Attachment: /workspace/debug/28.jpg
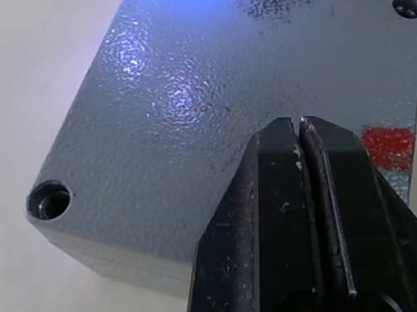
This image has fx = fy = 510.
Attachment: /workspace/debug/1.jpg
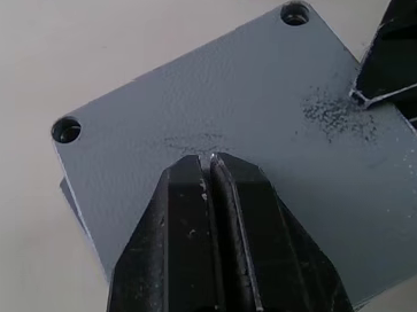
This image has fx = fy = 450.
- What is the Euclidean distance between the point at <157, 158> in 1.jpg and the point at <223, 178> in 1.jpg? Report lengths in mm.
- 24mm.
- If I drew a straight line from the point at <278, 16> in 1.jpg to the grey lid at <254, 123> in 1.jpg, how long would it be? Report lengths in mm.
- 32mm.
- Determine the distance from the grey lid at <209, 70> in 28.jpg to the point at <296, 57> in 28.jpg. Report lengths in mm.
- 20mm.
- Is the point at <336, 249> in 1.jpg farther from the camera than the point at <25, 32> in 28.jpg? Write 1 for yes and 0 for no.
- 0
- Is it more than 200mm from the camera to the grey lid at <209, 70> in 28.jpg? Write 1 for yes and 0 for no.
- 0
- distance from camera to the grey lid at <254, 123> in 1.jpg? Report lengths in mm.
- 111mm.
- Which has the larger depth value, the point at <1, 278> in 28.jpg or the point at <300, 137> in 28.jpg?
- The point at <1, 278> in 28.jpg.
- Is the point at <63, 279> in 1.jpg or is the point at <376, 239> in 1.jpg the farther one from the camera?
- The point at <63, 279> in 1.jpg.
